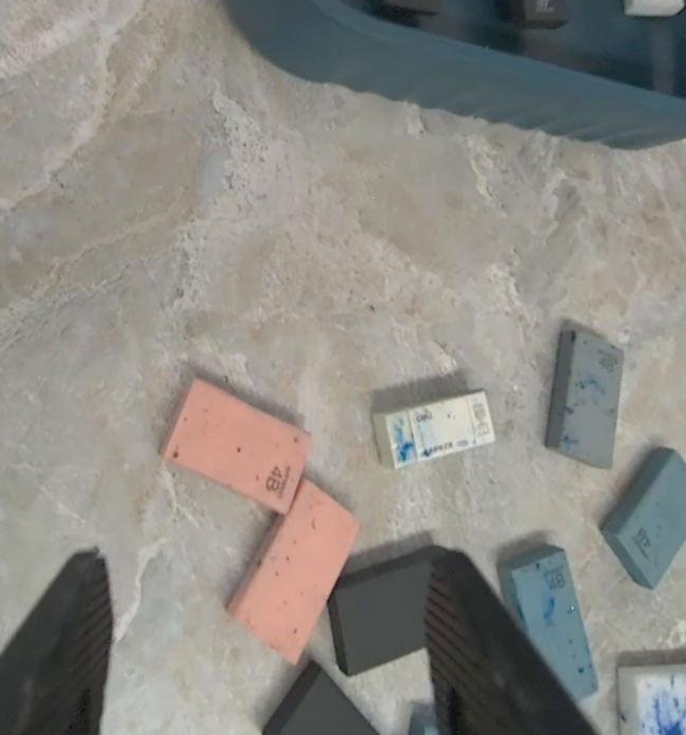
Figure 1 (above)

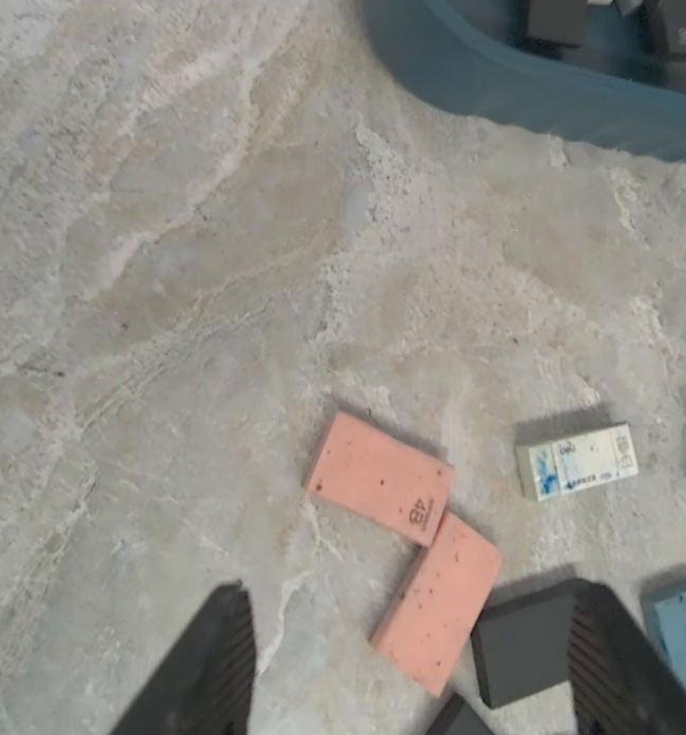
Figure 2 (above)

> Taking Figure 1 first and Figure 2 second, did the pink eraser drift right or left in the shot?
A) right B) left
A
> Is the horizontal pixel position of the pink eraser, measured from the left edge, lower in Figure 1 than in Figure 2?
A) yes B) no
A
